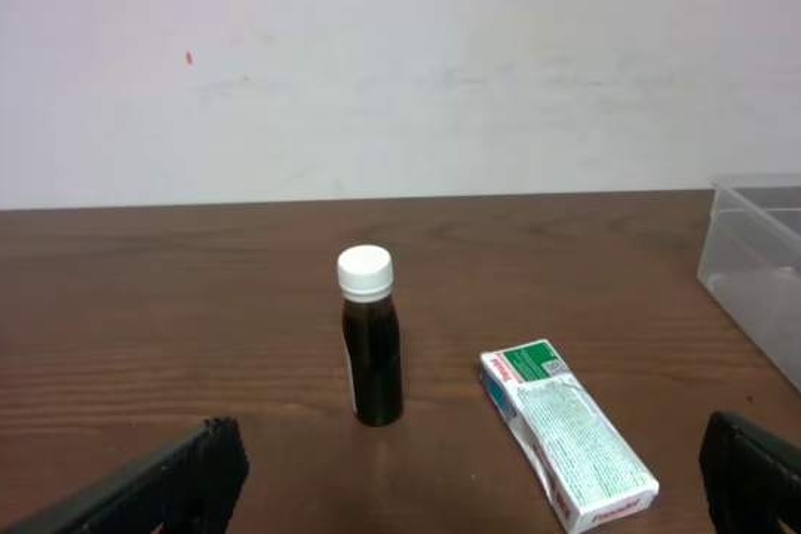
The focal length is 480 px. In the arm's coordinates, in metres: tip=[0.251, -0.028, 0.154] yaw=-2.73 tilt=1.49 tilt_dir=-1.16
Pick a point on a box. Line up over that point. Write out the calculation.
Box: at (601, 487)
Spot straight below the gripper: below the image
Error right in the image ~ 0.077 m
Error up in the image ~ 0.085 m
Image right, in the arm's axes = (cos(yaw), sin(yaw)) = (cos(-2.73), sin(-2.73)) = (-0.916, -0.400)
Image up, in the arm's axes = (-sin(yaw), cos(yaw)) = (0.400, -0.916)
Move = error right * image right + error up * image up = 0.077 * (-0.916, -0.400) + 0.085 * (0.400, -0.916) = (-0.037, -0.109) m
New position = tip + move = (0.251, -0.028) + (-0.037, -0.109) = (0.214, -0.137) m
Length of the move = sqrt((-0.037)**2 + (-0.109)**2) = 0.115 m
Already lined up (within 0.02 m)? 0.115 >= 0.02, so no
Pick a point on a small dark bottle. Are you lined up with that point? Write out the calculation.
Small dark bottle: at (364, 264)
Spot straight below the gripper: below the image
Error right in the image ~ -0.050 m
Error up in the image ~ 0.158 m
Image right, in the arm's axes = (cos(yaw), sin(yaw)) = (cos(-2.73), sin(-2.73)) = (-0.916, -0.400)
Image up, in the arm's axes = (-sin(yaw), cos(yaw)) = (0.400, -0.916)
Move = error right * image right + error up * image up = -0.050 * (-0.916, -0.400) + 0.158 * (0.400, -0.916) = (0.109, -0.125) m
New position = tip + move = (0.251, -0.028) + (0.109, -0.125) = (0.360, -0.153) m
Length of the move = sqrt(0.109**2 + (-0.125)**2) = 0.166 m
Lined up (within 0.02 m)? 0.166 >= 0.02, so no
